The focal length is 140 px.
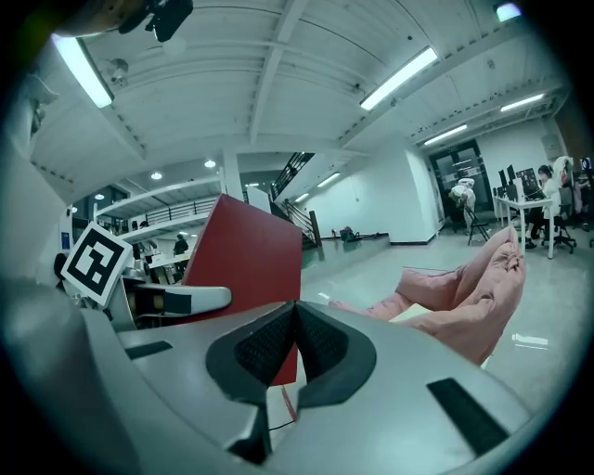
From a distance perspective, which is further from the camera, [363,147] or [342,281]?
[363,147]

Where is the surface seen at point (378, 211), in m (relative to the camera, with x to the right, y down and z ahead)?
(2.184, -0.628, 3.502)

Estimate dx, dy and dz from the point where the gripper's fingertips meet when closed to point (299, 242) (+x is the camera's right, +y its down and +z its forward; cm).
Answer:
(0.9, -3.9, 14.7)

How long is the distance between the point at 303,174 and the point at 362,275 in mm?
3776

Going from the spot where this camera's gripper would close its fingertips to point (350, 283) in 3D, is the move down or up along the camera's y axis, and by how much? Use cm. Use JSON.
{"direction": "down", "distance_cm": 72.4}

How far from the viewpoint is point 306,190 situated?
5.208 meters

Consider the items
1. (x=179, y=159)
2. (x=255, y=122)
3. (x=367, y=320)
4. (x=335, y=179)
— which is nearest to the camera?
(x=367, y=320)

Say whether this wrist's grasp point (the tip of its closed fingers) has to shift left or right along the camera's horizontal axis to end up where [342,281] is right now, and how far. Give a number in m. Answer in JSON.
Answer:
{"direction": "right", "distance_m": 0.761}

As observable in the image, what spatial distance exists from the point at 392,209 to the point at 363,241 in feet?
3.764

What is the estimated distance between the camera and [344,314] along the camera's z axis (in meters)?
0.083

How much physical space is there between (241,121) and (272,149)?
2.498 feet

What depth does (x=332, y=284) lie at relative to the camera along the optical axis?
2.247 meters

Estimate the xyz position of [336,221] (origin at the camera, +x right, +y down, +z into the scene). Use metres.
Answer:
(1.369, -0.490, 4.895)

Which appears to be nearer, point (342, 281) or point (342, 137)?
point (342, 281)

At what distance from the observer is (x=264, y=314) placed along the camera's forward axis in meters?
0.084

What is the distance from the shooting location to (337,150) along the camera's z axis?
2.881m

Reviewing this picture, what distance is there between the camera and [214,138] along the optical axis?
186.1 cm

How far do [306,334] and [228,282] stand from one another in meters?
0.134

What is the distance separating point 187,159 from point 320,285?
3346mm

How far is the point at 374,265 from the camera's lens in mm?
2471

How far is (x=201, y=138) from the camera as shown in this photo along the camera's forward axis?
1.741 meters

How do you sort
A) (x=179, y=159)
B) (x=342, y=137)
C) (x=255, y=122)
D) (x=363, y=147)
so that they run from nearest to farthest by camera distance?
(x=255, y=122)
(x=179, y=159)
(x=342, y=137)
(x=363, y=147)

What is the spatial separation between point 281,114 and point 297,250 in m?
2.500

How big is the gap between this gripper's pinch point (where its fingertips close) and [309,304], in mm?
17

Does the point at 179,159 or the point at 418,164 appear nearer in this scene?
the point at 179,159

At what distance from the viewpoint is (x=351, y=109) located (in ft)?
6.119

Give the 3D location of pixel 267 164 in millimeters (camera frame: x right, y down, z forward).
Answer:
(-976, -2267, 4192)
